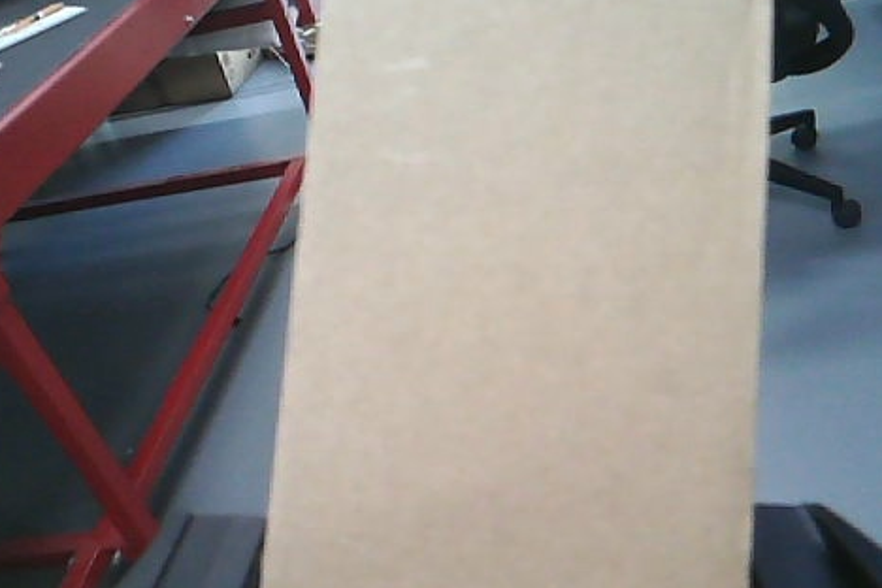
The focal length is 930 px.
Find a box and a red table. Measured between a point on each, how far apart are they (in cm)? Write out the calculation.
Box: at (521, 326), depth ≈ 9.0 cm
Red table: at (91, 104), depth ≈ 143.7 cm
Difference across the image ≈ 68.7 cm
Depth difference = 143.7 − 9.0 = 134.7 cm
Total distance = √(difference across the image² + depth difference²) = √(68.7² + 134.7²) = 151.2 cm
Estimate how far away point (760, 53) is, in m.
0.094
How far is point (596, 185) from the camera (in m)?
0.091
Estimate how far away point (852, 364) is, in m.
1.647
